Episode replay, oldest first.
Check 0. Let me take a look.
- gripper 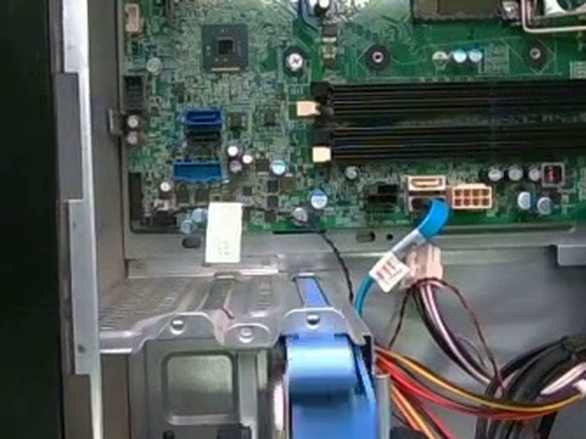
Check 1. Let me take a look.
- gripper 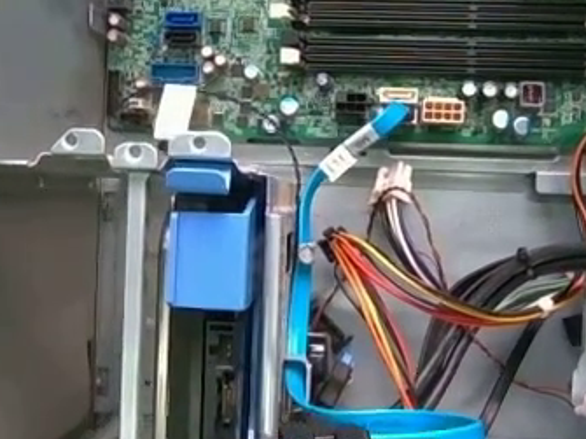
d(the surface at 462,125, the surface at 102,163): 17 cm
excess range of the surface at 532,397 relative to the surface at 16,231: 8 cm
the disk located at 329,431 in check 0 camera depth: 19 cm
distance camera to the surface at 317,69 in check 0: 32 cm
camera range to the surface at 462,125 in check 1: 32 cm
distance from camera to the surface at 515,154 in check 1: 33 cm
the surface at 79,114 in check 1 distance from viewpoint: 30 cm
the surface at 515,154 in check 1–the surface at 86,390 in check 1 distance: 23 cm
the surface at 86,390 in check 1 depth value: 33 cm
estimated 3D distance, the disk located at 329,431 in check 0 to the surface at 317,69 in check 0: 19 cm
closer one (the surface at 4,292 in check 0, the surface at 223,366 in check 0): the surface at 4,292 in check 0
